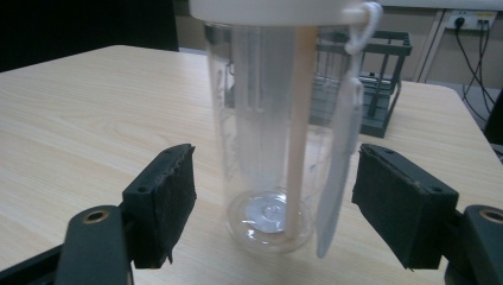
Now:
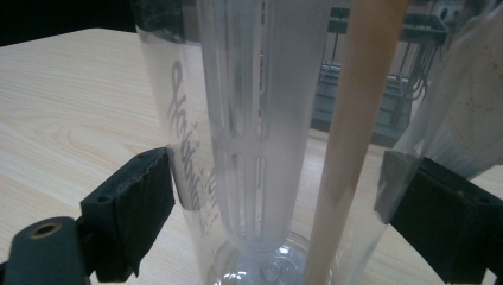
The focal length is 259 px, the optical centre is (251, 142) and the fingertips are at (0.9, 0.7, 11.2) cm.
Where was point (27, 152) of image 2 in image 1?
[87, 140]
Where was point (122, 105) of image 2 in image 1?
[152, 107]
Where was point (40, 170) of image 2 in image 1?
[100, 151]
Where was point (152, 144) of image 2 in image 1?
[180, 134]
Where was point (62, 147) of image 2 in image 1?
[112, 137]
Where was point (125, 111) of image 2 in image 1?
[155, 111]
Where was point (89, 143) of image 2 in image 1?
[132, 133]
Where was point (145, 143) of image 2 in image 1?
[174, 133]
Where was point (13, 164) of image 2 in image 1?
[80, 147]
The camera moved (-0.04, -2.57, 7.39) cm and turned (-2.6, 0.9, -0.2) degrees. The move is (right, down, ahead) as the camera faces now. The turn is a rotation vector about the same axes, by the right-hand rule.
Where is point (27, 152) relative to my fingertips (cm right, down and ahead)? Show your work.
Same point in image 1: (87, 140)
Lens distortion: small
Without the rotation = (87, 140) rotated by (2.6, -0.9, 0.2) degrees = (81, 128)
Shift in x = 81 - 27 = 54 px
Pixels from centre = 81 - 251 = -170 px
Depth = (focal length * move right - pixels from centre * move ahead) / shift = (259 * (-0.04) - (-170) * 7.39) / 54 = (-10.36 - (-1256.3)) / 54 = 1245.94 / 54 = 23.1 cm
Right of the camera = (x - centre x) * depth / focal length = (27 - 251) * 23.1 / 259 = -20.0 cm
Down from the camera = (y - centre y) * depth / focal length = (152 - 142) * 23.1 / 259 = 0.9 cm
From the fingertips = (right, down, depth) - fingertips = (-20.0, 0.9, 23.1) - (0.9, 0.7, 11.2) = (-20.9, 0.2, 11.9) cm
Between the fingers? no
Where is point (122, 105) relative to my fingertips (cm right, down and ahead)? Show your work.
Same point in image 1: (152, 107)
Lens distortion: small
Without the rotation = (152, 107) rotated by (2.6, -0.9, 0.2) degrees = (147, 94)
Shift in x = 147 - 122 = 25 px
Pixels from centre = 147 - 251 = -104 px
Depth = (focal length * move right - pixels from centre * move ahead) / shift = (259 * (-0.04) - (-104) * 7.39) / 25 = (-10.36 - (-768.56)) / 25 = 758.2 / 25 = 30.3 cm
Right of the camera = (x - centre x) * depth / focal length = (122 - 251) * 30.3 / 259 = -15.1 cm
Down from the camera = (y - centre y) * depth / focal length = (105 - 142) * 30.3 / 259 = -4.3 cm
From the fingertips = (right, down, depth) - fingertips = (-15.1, -4.3, 30.3) - (0.9, 0.7, 11.2) = (-16.0, -5.0, 19.1) cm
Between the fingers? no
